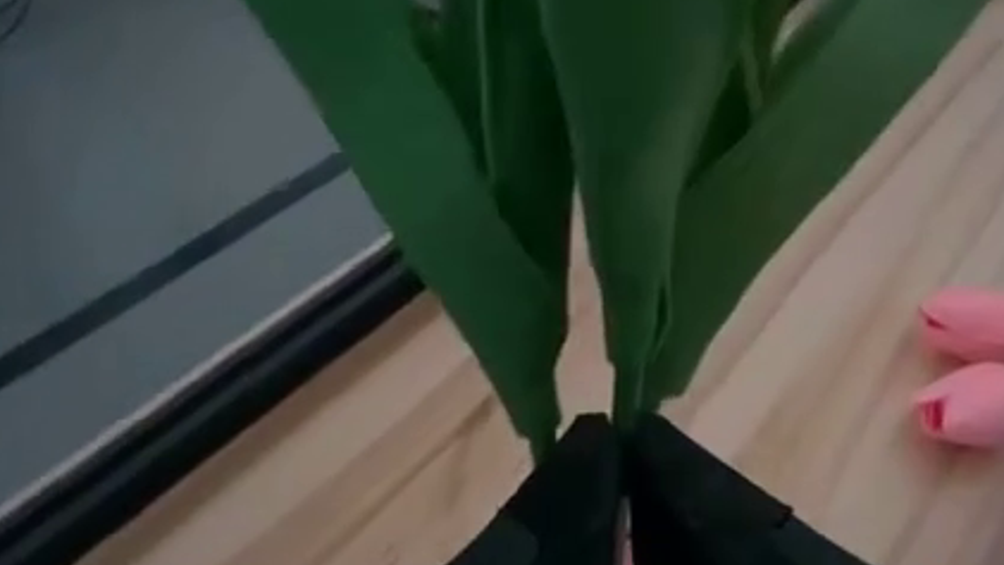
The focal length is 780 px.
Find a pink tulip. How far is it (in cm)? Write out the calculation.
Pixel: (976, 406)
Endpoints: (958, 369), (996, 444)
Size in the image = sqrt((996 - 958)^2 + (444 - 369)^2) = 84 px
Physical size ≈ 3.2 cm
Distance = focal length * physical size / size in the image = 780 * 3.2 / 84 = 29.7 cm
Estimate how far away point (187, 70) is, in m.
2.026
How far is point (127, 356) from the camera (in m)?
1.418
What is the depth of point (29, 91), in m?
1.930
